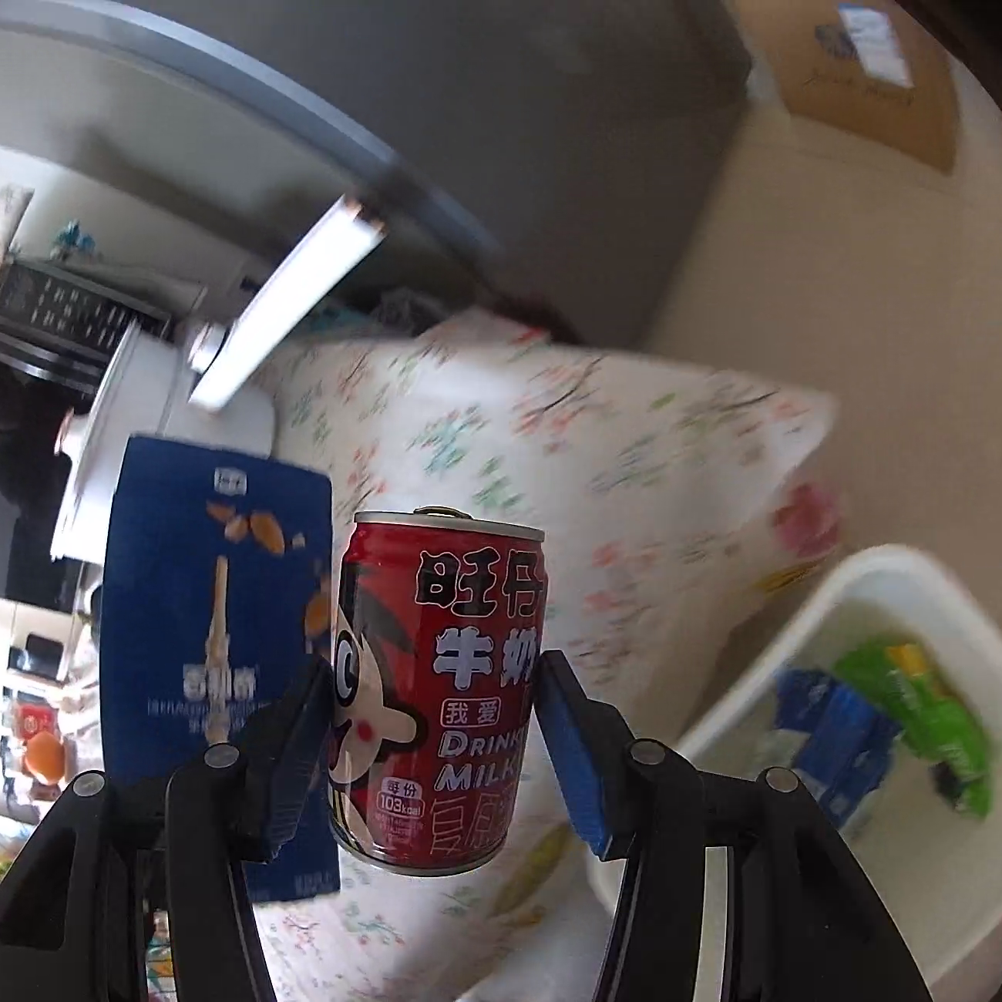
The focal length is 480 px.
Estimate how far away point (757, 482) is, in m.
0.182
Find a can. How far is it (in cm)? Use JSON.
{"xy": [440, 617], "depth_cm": 9.1}
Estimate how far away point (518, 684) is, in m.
0.099
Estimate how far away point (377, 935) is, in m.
0.206
